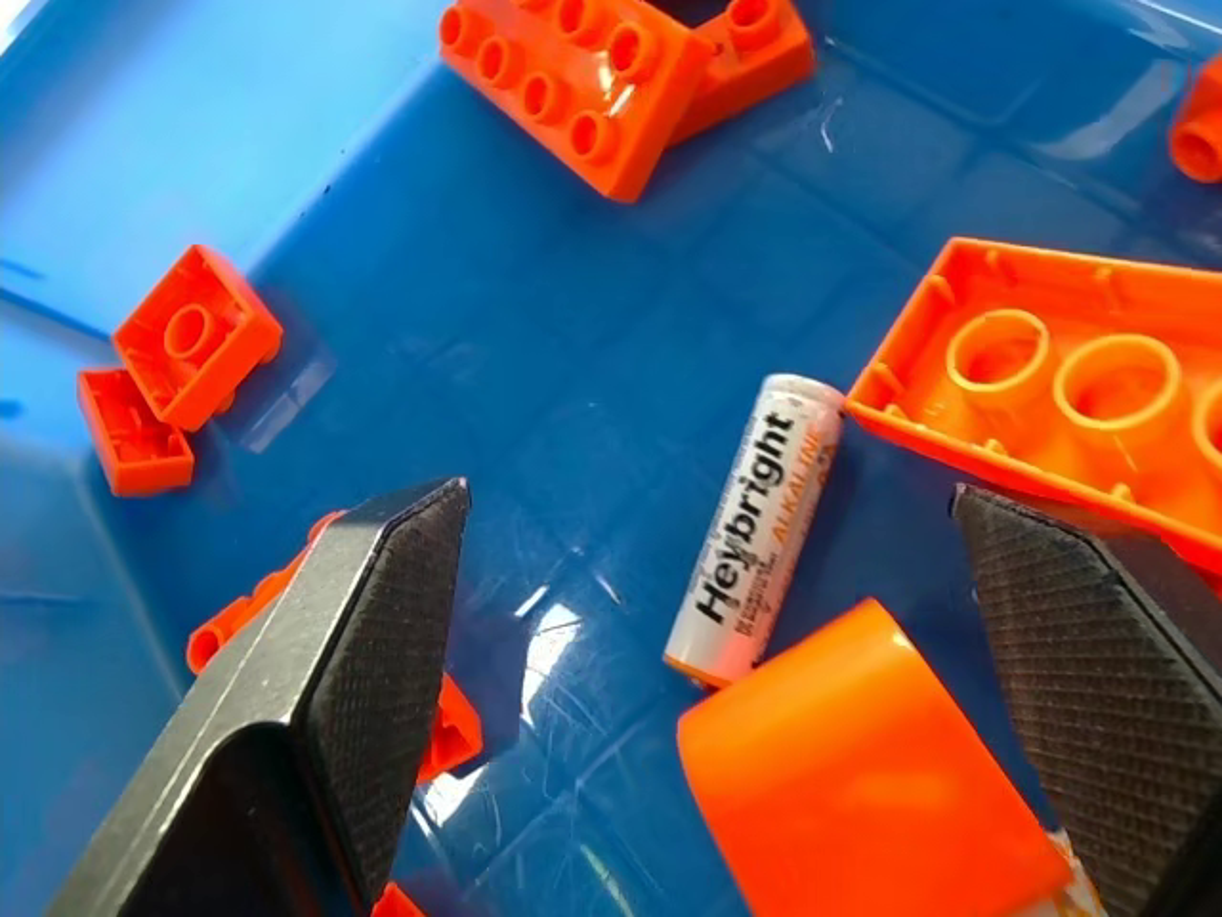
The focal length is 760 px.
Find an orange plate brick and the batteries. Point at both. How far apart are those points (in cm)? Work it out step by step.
Orange plate brick: at (1068, 383), depth ≈ 10.3 cm
Batteries: at (755, 526), depth ≈ 12.2 cm
Gap across the image ≈ 4.5 cm
Depth gap = 12.2 − 10.3 = 1.9 cm
Total distance = √(gap across the image² + depth gap²) = √(4.5² + 1.9²) = 4.9 cm
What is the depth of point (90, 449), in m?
0.20
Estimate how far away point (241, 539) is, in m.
0.18
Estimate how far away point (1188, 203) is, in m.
0.12
